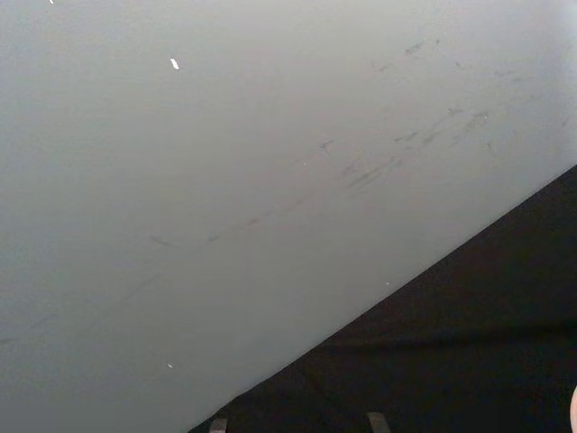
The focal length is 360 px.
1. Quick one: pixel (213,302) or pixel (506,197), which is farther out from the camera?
Pixel (506,197).
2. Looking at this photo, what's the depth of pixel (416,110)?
17.3 inches.
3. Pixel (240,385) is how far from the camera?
14.8 inches.
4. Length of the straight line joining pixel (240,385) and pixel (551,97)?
22.4 inches.
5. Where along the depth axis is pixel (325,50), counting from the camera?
15.0 inches.
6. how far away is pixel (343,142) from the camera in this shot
16.4 inches.
